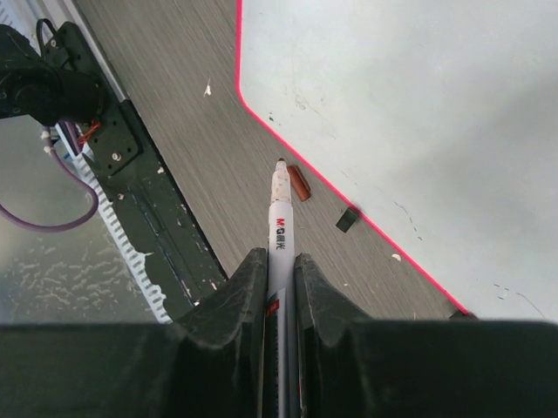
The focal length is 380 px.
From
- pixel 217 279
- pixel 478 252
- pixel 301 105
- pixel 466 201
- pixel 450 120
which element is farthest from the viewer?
pixel 217 279

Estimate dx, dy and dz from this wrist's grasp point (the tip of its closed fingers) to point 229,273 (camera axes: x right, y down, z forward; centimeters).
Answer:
(-6.1, 6.0, 31.3)

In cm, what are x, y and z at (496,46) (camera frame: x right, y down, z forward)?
(10.5, -7.8, 17.8)

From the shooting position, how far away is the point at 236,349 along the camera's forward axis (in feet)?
0.198

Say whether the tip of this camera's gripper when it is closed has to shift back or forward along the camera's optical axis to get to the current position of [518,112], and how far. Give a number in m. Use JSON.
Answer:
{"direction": "forward", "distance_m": 0.041}

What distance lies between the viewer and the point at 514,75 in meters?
0.180

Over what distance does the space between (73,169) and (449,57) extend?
0.507 metres

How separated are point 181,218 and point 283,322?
386mm

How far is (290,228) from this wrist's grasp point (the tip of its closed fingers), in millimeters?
15

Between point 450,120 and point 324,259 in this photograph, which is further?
point 324,259

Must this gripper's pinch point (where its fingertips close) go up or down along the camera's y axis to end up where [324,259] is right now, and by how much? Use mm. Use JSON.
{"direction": "down", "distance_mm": 35}

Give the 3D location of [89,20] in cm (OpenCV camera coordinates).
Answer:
(-24.5, -24.4, 49.3)

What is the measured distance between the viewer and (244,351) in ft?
0.223

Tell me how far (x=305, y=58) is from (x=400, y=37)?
0.291 feet

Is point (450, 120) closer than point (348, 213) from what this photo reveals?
Yes

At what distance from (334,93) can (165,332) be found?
0.900ft

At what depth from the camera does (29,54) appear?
390 millimetres

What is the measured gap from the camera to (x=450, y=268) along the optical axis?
31.0cm

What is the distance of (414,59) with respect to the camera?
216mm

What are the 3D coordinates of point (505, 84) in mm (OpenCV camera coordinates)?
(114, -63, 186)

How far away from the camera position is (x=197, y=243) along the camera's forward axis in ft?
1.550

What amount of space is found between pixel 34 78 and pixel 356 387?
0.455m

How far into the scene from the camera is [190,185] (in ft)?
1.527

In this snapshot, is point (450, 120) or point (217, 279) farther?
point (217, 279)

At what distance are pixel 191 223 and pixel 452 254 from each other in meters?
0.304

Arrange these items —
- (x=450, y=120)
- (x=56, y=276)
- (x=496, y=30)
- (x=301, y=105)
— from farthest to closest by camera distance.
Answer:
(x=56, y=276) → (x=301, y=105) → (x=450, y=120) → (x=496, y=30)

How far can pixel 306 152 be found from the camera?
1.203ft
